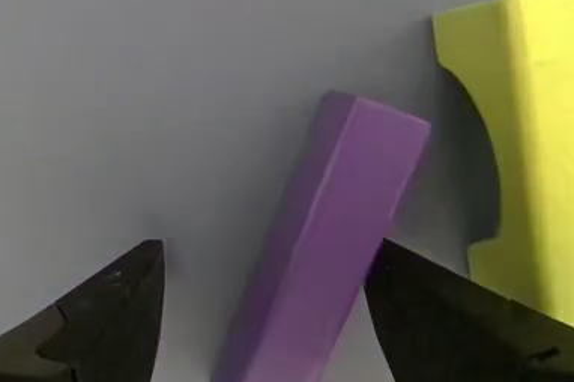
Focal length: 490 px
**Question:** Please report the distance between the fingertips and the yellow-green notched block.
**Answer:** 0.068 meters

